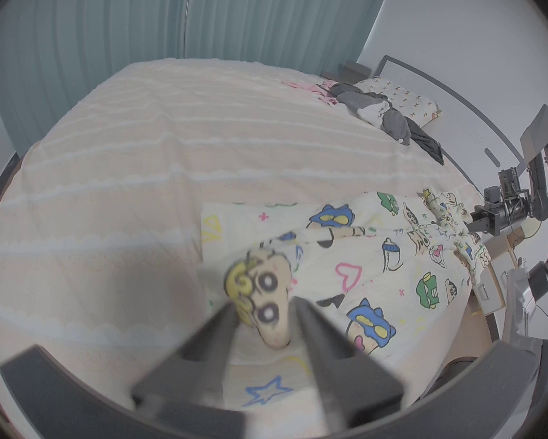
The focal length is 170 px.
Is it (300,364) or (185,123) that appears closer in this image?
(300,364)

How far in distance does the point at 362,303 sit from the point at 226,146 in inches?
9.32

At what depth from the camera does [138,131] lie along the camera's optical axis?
19.2 cm

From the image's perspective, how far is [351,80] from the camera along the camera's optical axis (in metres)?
1.307

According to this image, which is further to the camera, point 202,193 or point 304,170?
point 304,170

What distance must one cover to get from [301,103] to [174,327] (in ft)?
1.765

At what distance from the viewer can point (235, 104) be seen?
12.20 inches

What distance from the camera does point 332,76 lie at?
4.347 feet

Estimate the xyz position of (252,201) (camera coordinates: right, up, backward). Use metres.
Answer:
(-0.022, 0.018, -0.170)

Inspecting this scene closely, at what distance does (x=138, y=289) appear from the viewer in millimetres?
96

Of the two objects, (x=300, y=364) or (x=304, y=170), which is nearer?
(x=300, y=364)

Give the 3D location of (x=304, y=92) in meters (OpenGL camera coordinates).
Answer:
(0.117, 0.464, -0.515)

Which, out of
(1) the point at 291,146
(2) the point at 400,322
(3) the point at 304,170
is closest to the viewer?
(2) the point at 400,322

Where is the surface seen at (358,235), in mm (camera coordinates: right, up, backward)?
(75, -15, -140)

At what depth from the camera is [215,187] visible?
0.552ft

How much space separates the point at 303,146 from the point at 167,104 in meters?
0.286

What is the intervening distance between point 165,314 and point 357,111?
663 millimetres

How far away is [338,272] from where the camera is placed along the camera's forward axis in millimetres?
119

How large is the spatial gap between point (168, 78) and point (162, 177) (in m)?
0.502

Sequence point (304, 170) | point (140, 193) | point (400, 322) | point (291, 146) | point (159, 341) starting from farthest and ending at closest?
point (291, 146) → point (304, 170) → point (140, 193) → point (400, 322) → point (159, 341)

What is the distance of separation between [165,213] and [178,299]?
0.078 metres

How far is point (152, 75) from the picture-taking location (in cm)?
37.9

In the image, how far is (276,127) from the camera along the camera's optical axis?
0.280 m
